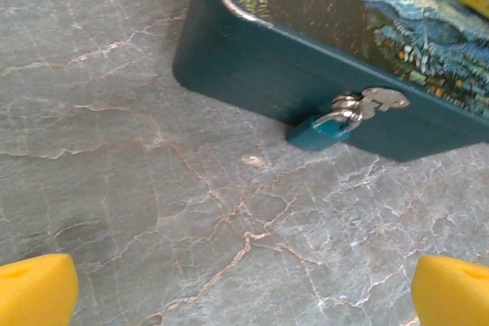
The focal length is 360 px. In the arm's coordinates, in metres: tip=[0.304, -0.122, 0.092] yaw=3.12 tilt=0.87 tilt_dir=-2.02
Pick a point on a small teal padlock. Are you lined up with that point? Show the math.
Small teal padlock: at (322, 128)
Going straight down, the gripper lands at: (166, 265)
Error right in the image ≈ 0.072 m
Error up in the image ≈ 0.067 m
Image right, in the arm's axes = (cos(yaw), sin(yaw)) = (cos(3.12), sin(3.12)) = (-1.000, 0.022)
Image up, in the arm's axes = (-sin(yaw), cos(yaw)) = (-0.022, -1.000)
Move = error right * image right + error up * image up = 0.072 * (-1.000, 0.022) + 0.067 * (-0.022, -1.000) = (-0.073, -0.065) m
Goal = tip + move = (0.304, -0.122) + (-0.073, -0.065) = (0.231, -0.187) m
Distance to move = sqrt((-0.073)^2 + (-0.065)^2) = 0.098 m
Lined up (within 0.02 m)? 0.098 >= 0.02, so no
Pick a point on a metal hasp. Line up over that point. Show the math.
Metal hasp: at (375, 102)
Going straight down, the gripper lands at: (166, 265)
Error right in the image ≈ 0.076 m
Error up in the image ≈ 0.069 m
Image right, in the arm's axes = (cos(yaw), sin(yaw)) = (cos(3.12), sin(3.12)) = (-1.000, 0.022)
Image up, in the arm's axes = (-sin(yaw), cos(yaw)) = (-0.022, -1.000)
Move = error right * image right + error up * image up = 0.076 * (-1.000, 0.022) + 0.069 * (-0.022, -1.000) = (-0.078, -0.067) m
Goal = tip + move = (0.304, -0.122) + (-0.078, -0.067) = (0.226, -0.189) m
Distance to move = sqrt((-0.078)^2 + (-0.067)^2) = 0.103 m
Lined up before moving (within 0.02 m)? 0.103 >= 0.02, so no
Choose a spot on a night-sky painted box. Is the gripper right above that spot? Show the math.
Night-sky painted box: at (313, 3)
Going straight down, the gripper lands at: (166, 265)
Error right in the image ≈ 0.033 m
Error up in the image ≈ 0.097 m
Image right, in the arm's axes = (cos(yaw), sin(yaw)) = (cos(3.12), sin(3.12)) = (-1.000, 0.022)
Image up, in the arm's axes = (-sin(yaw), cos(yaw)) = (-0.022, -1.000)
Move = error right * image right + error up * image up = 0.033 * (-1.000, 0.022) + 0.097 * (-0.022, -1.000) = (-0.035, -0.096) m
Goal = tip + move = (0.304, -0.122) + (-0.035, -0.096) = (0.269, -0.218) m
Distance to move = sqrt((-0.035)^2 + (-0.096)^2) = 0.102 m
Lined up (within 0.02 m)? 0.102 >= 0.02, so no
